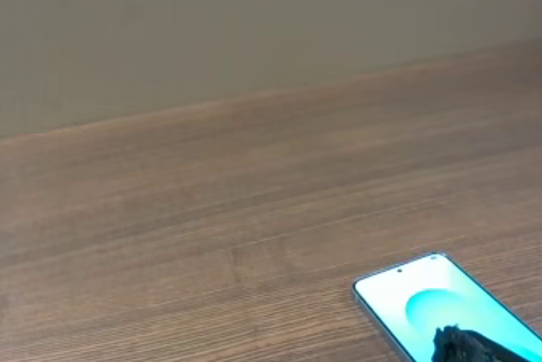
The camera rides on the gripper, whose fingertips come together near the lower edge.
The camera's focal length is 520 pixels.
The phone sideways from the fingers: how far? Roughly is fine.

For the phone: 13 centimetres right.

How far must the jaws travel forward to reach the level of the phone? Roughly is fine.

Looks like 18 centimetres.

